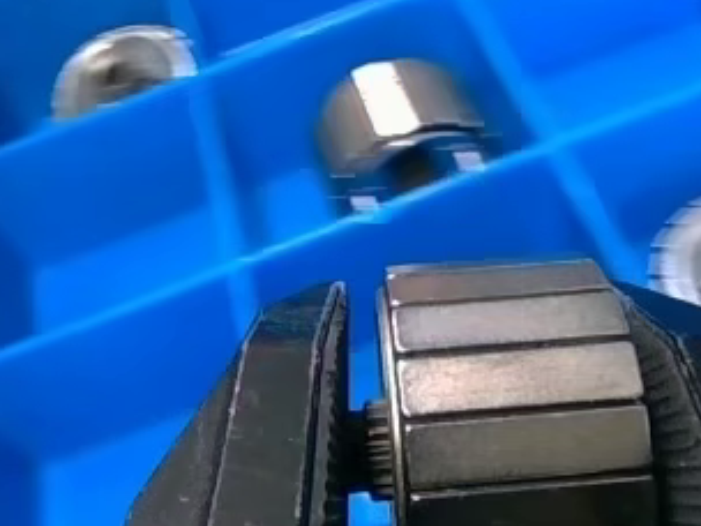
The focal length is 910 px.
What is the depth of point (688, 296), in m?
0.131
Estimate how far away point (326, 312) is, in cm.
8.8
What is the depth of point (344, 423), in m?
0.081
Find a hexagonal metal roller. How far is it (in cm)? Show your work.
Pixel: (526, 432)
Opposite edges: (369, 456), (649, 427)
Size in pixels = √((649 − 369)² + (456 − 427)²) = 281 px
Physical size ≈ 2.5 cm
Depth = focal length × physical size ÷ size in pixels = 910 × 2.5 ÷ 281 = 8.1 cm
